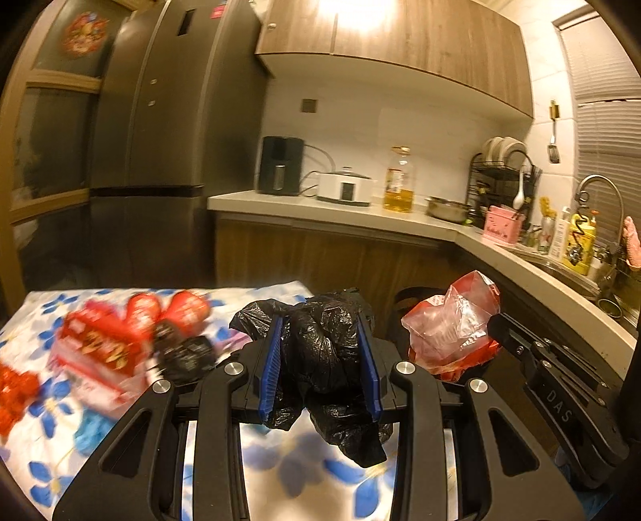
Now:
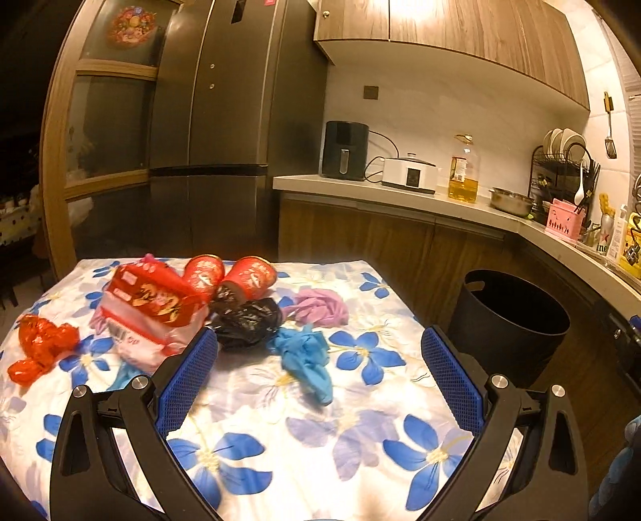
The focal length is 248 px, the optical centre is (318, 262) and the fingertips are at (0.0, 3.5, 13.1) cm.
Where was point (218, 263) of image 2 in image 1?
[155, 301]
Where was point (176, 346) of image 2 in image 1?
[127, 395]
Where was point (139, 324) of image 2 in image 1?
[91, 371]
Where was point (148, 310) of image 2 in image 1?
[97, 357]
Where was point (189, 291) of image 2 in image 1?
[132, 338]
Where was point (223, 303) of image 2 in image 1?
[164, 342]
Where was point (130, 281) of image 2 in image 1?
[78, 329]
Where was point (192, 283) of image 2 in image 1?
[133, 325]
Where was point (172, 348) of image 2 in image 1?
[124, 397]
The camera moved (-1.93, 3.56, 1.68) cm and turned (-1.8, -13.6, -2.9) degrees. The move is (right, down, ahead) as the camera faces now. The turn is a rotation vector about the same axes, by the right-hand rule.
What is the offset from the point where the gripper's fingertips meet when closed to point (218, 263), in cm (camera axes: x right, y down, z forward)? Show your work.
Same point in image 1: (155, 301)
Lens distortion: too large to triangulate
Estimated depth: about 34.9 cm
Right of the camera: about -14.9 cm
Down from the camera: about 0.2 cm
Offset = (right, down, depth) - fingertips = (-14.9, 0.2, 34.9) - (0.0, 3.5, 13.1) = (-14.9, -3.3, 21.8) cm
Would the fingertips close on that exact spot? no
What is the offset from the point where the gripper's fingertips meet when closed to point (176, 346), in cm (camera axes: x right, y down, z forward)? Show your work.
Same point in image 1: (127, 395)
Lens distortion: too large to triangulate
Estimated depth: about 15.8 cm
Right of the camera: about -10.8 cm
Down from the camera: about 6.4 cm
Offset = (right, down, depth) - fingertips = (-10.8, 6.4, 15.8) - (0.0, 3.5, 13.1) = (-10.8, 2.9, 2.7) cm
Would the fingertips close on that exact spot? no
